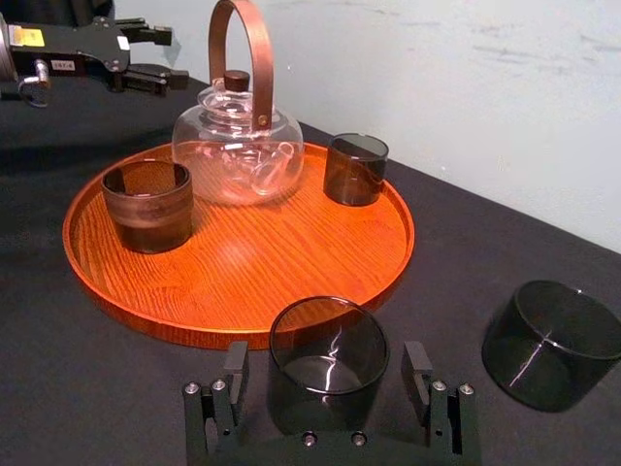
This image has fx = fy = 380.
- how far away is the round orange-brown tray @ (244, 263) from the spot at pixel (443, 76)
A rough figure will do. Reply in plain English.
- The segment joining the spot at pixel (443, 76) and the round orange-brown tray @ (244, 263) has a length of 336 millimeters.
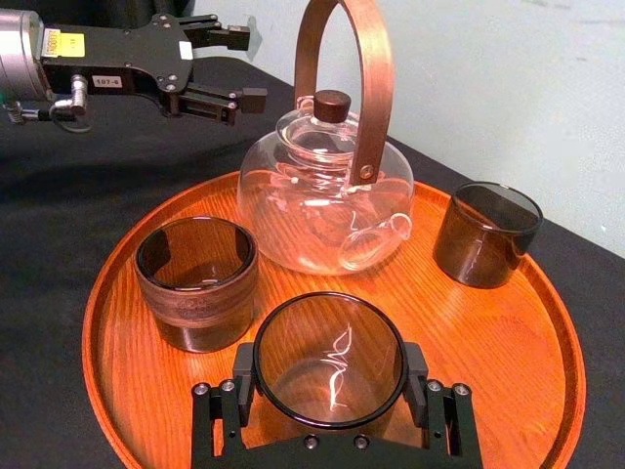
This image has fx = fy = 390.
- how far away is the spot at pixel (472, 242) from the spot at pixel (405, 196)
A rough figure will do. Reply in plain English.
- The segment joining the spot at pixel (405, 196) and the spot at pixel (472, 242) has a length of 59 millimeters.
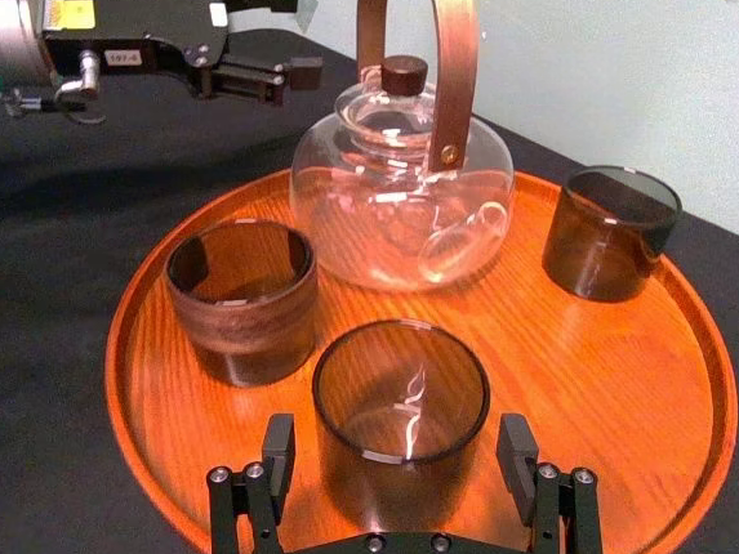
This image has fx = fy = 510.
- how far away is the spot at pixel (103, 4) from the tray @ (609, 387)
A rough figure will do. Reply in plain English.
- The segment joining the tray @ (609, 387) and the spot at pixel (103, 4) has a length of 346 millimeters.
